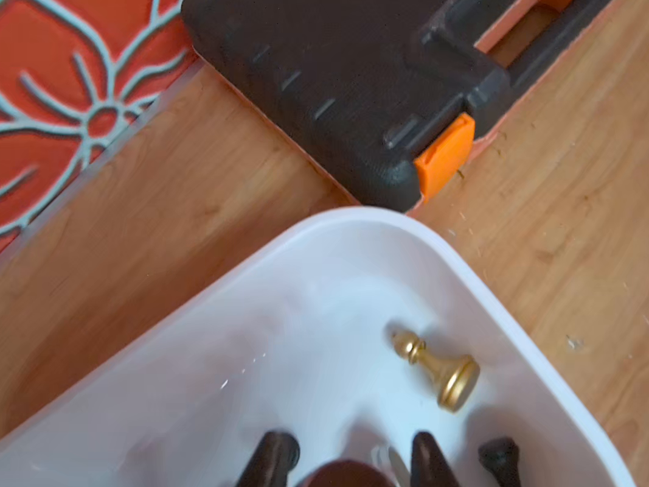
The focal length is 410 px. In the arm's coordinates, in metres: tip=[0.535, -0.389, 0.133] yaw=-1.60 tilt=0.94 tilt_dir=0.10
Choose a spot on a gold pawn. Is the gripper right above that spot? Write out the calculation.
Gold pawn: at (437, 371)
Going straight down, the gripper lands at: (348, 452)
Error right in the image ≈ 0.024 m
Error up in the image ≈ 0.027 m
Image right, in the arm's axes = (cos(yaw), sin(yaw)) = (cos(-1.60), sin(-1.60)) = (-0.029, -1.000)
Image up, in the arm's axes = (-sin(yaw), cos(yaw)) = (1.000, -0.029)
Move = error right · image right + error up · image up = 0.024 · (-0.029, -1.000) + 0.027 · (1.000, -0.029) = (0.026, -0.025) m
New position = tip + move = (0.535, -0.389) + (0.026, -0.025) = (0.561, -0.414) m
Length of the move = √(0.026² + (-0.025)²) = 0.036 m
Lined up (within 0.02 m)? 0.036 ≥ 0.02, so no
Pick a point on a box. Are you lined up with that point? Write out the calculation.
Box: at (326, 273)
Going straight down, the gripper lands at: (348, 452)
Error right in the image ≈ -0.023 m
Error up in the image ≈ 0.067 m
Image right, in the arm's axes = (cos(yaw), sin(yaw)) = (cos(-1.60), sin(-1.60)) = (-0.029, -1.000)
Image up, in the arm's axes = (-sin(yaw), cos(yaw)) = (1.000, -0.029)
Move = error right · image right + error up · image up = -0.023 · (-0.029, -1.000) + 0.067 · (1.000, -0.029) = (0.068, 0.021) m
New position = tip + move = (0.535, -0.389) + (0.068, 0.021) = (0.603, -0.368) m
Length of the move = √(0.068² + 0.021²) = 0.071 m
Lined up (within 0.02 m)? 0.071 ≥ 0.02, so no
